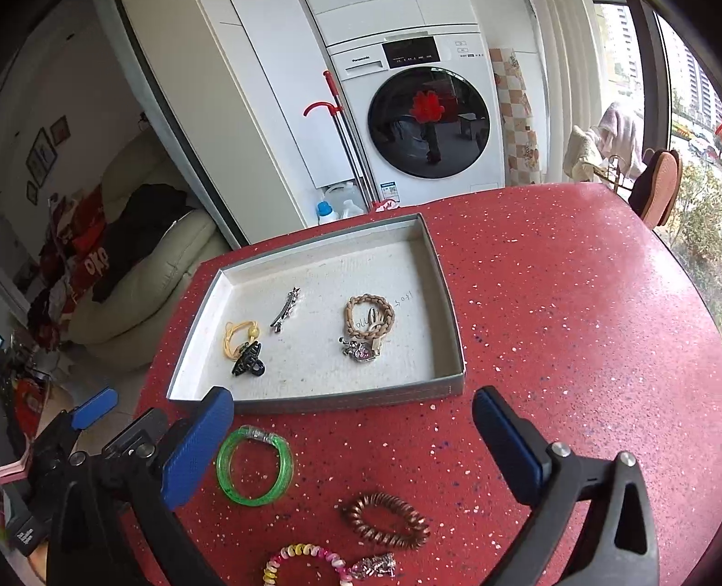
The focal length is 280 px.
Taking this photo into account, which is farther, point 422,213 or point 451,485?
point 422,213

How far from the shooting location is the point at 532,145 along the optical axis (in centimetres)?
97.6

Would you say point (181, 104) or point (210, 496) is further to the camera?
point (181, 104)

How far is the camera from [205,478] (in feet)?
0.65

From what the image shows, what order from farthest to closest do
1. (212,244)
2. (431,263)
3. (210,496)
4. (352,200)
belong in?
1. (352,200)
2. (212,244)
3. (431,263)
4. (210,496)

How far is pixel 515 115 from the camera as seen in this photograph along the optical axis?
0.91m

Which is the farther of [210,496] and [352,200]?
[352,200]

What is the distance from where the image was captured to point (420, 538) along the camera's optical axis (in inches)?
4.77

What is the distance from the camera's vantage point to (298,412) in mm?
222

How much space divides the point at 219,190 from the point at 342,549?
42.21 inches

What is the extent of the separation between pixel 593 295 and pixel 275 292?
0.37 metres

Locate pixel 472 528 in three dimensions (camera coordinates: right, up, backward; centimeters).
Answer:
(7.6, -15.3, -12.7)

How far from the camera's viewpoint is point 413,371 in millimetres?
223

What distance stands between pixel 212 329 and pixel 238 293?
6.7 centimetres

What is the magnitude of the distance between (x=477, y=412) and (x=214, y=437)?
10.1 cm

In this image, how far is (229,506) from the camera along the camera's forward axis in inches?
6.86

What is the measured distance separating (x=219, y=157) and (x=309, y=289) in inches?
30.81

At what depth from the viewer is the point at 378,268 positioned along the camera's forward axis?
324 millimetres

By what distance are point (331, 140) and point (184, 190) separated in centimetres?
73.3

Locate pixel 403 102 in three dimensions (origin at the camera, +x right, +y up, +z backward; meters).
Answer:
(0.167, 0.735, -0.903)

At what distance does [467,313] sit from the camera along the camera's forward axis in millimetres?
250

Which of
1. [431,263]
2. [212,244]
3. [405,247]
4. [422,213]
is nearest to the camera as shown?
[431,263]

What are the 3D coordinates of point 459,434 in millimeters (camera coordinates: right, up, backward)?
(72, -101, -179)
